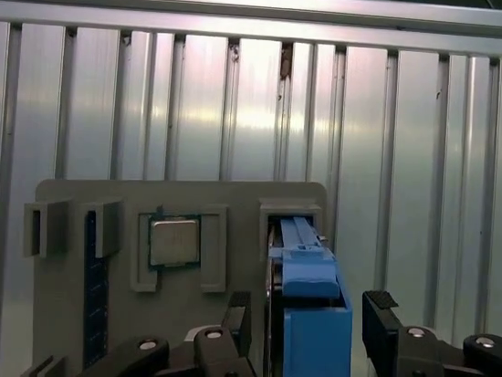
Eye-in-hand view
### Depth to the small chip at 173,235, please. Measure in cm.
It's about 24.8 cm away.

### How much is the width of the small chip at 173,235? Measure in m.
It measures about 0.032 m.

